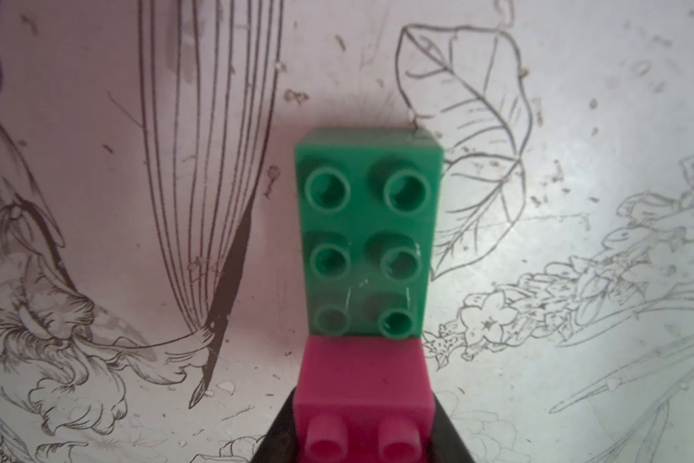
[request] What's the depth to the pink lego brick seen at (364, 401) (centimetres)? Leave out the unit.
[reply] 6.9
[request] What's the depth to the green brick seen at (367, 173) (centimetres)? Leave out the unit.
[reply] 6.5
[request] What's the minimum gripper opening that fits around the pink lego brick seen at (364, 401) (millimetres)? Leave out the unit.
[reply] 32
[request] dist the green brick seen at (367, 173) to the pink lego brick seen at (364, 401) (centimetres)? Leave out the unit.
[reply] 4.8
